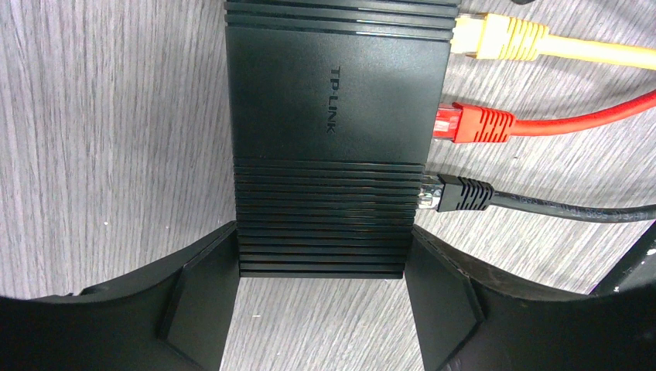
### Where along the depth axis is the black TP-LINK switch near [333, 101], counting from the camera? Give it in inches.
approx. 4 in

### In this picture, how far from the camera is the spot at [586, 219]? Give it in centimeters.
approx. 15 cm

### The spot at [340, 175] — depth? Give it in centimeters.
approx. 11 cm

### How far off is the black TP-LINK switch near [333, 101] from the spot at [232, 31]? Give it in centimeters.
approx. 3 cm

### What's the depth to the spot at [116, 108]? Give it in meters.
approx. 0.12 m

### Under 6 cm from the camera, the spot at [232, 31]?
no

